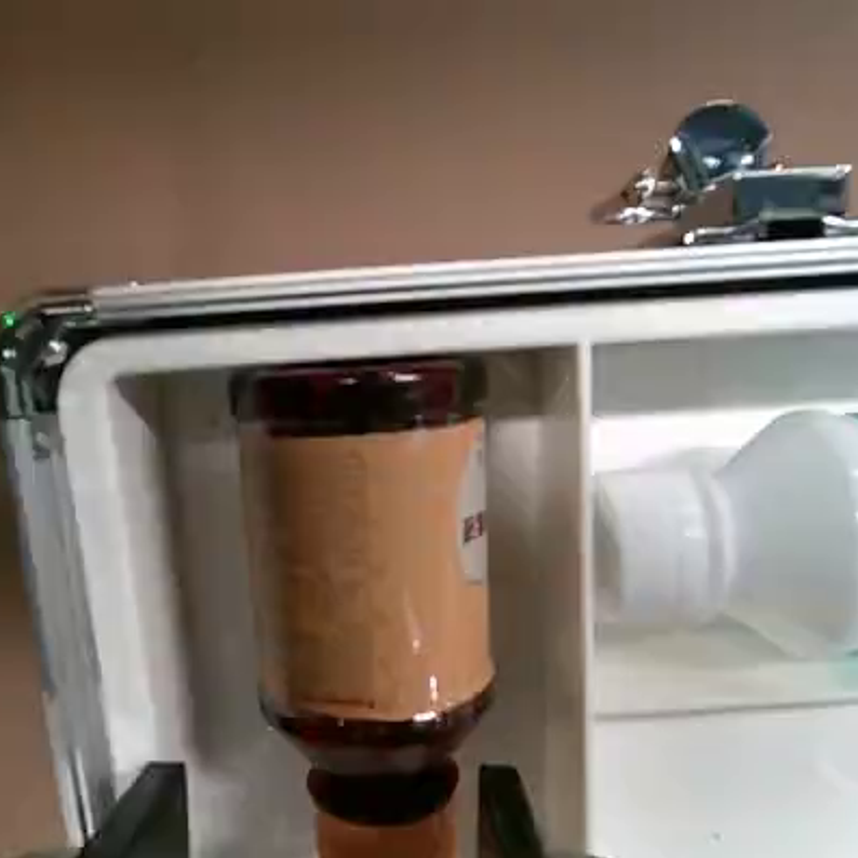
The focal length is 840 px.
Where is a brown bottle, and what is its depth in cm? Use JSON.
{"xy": [362, 454], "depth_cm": 13.1}
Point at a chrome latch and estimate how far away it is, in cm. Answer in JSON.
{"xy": [716, 184], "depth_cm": 13.2}
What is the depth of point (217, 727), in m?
0.187
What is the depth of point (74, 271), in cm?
24.1
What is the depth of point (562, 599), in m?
0.158
